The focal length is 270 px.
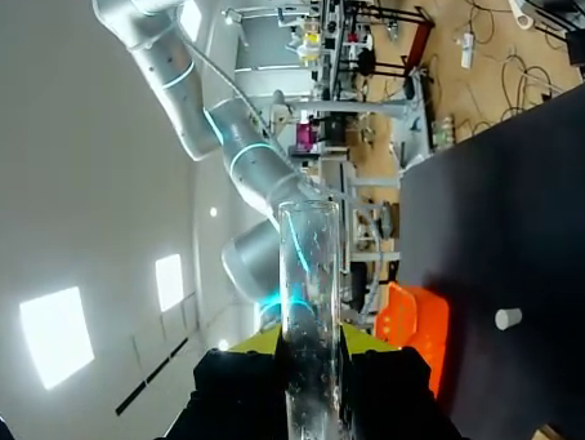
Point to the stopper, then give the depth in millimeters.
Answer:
[508,319], 199 millimeters

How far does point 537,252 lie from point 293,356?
251 millimetres

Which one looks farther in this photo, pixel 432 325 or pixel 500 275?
pixel 432 325

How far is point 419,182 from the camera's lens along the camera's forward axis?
50.8 centimetres

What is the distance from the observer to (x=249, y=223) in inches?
209.73

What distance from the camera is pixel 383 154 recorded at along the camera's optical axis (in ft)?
10.79

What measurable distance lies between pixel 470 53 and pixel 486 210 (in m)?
1.52

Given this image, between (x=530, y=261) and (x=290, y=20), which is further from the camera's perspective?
(x=290, y=20)

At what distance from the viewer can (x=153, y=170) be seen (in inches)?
110.05

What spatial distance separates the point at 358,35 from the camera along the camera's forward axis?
363.3 centimetres

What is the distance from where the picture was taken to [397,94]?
2209 millimetres

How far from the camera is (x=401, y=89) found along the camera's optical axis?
2123 millimetres

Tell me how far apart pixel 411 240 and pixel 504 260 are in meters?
0.31

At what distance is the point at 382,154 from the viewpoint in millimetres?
3338

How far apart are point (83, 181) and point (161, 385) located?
2275mm

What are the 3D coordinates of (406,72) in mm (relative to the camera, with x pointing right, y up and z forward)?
(996, 1323, 2040)

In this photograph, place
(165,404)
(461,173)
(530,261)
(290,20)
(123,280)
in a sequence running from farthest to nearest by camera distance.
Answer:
(290,20) > (165,404) > (123,280) > (461,173) > (530,261)

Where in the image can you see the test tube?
(307, 262)

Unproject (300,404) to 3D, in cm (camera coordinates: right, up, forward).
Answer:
(0.3, -9.3, 11.6)
